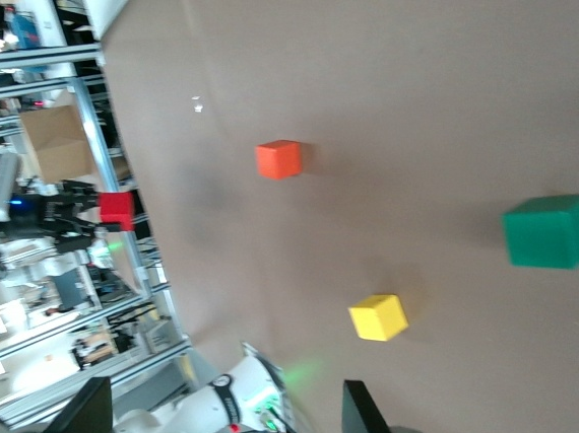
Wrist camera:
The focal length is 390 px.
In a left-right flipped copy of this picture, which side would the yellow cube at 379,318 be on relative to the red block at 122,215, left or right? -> left
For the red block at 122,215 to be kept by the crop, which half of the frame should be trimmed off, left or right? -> right
